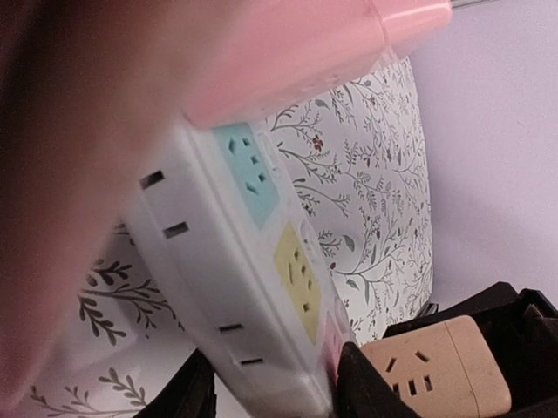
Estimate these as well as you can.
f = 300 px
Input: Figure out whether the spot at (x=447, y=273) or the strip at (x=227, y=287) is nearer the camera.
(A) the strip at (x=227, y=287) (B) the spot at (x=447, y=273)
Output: (A)
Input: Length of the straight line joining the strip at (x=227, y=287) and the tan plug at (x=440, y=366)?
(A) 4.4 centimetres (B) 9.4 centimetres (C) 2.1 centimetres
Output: (B)
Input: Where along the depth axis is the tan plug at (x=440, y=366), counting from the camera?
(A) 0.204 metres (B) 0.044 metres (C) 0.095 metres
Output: (C)
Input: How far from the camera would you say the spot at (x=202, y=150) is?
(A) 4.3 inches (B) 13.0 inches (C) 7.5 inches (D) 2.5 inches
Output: (D)
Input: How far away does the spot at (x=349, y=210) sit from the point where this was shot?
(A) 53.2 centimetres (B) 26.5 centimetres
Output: (B)
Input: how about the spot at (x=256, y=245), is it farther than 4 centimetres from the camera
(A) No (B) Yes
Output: (B)
